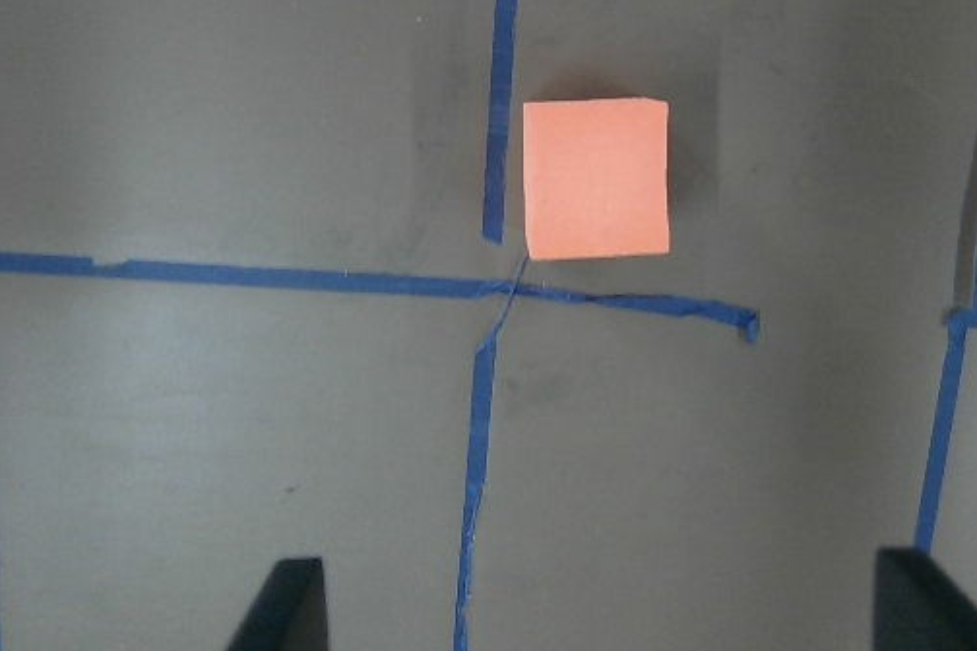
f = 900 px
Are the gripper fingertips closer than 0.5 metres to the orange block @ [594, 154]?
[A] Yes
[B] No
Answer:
A
